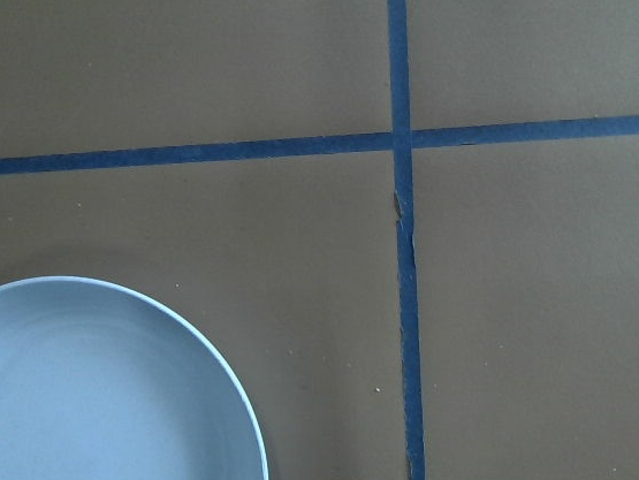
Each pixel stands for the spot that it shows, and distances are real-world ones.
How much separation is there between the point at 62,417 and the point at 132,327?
0.07m

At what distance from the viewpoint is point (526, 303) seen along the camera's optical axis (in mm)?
292

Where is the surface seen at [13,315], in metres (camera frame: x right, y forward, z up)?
(-0.175, 0.307, -0.043)

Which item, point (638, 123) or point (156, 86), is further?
point (156, 86)

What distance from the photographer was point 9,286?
295 mm

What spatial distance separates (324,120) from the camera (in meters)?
0.30

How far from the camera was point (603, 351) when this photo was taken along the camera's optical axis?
0.29 metres

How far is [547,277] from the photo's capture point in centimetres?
29.0

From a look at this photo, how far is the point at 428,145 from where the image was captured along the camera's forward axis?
0.29 m

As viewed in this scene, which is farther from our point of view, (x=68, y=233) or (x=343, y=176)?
(x=68, y=233)

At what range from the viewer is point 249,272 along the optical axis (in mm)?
310

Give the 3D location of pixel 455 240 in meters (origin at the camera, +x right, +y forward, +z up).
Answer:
(0.076, 0.295, 0.000)

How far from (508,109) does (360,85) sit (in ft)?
0.27

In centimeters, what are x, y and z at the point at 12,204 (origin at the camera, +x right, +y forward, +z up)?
(-18.5, 32.5, 2.2)

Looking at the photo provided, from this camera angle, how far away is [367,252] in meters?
0.30

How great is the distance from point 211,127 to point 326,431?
0.616 ft

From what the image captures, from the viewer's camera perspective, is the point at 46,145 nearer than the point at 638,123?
No

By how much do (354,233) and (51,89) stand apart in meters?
0.20

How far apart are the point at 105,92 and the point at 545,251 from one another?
267mm

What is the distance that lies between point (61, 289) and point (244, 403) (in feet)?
0.39

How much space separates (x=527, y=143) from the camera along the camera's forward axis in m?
0.29
